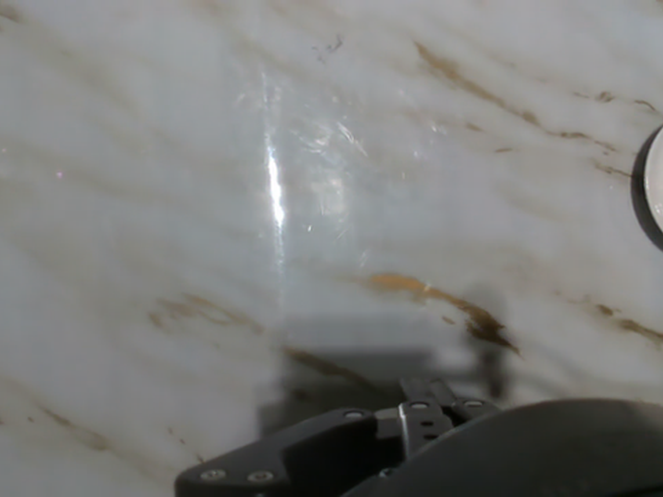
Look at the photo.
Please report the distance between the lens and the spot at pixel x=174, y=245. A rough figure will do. Roughly 41 centimeters from the viewpoint.
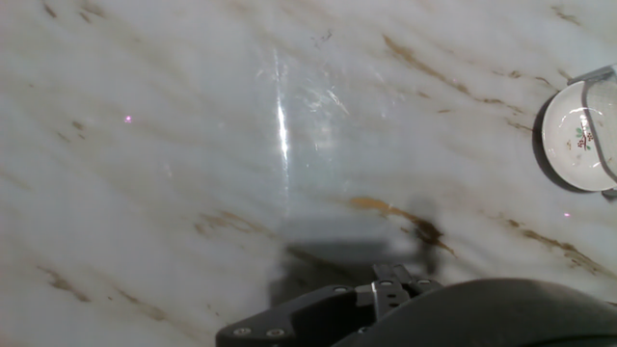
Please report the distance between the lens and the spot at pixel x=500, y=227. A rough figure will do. Roughly 42 centimeters from the viewpoint.
